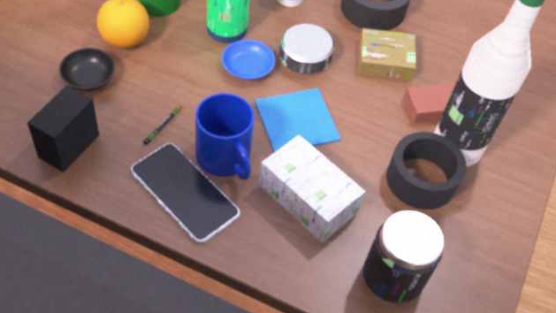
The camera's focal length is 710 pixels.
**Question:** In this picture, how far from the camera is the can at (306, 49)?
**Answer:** 1.120 m

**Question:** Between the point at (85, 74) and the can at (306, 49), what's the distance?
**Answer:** 0.346 m

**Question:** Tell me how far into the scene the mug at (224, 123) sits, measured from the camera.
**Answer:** 1.030 m

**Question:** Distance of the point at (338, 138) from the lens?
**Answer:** 1.060 m

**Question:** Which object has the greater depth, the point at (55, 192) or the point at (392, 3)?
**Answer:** The point at (392, 3)

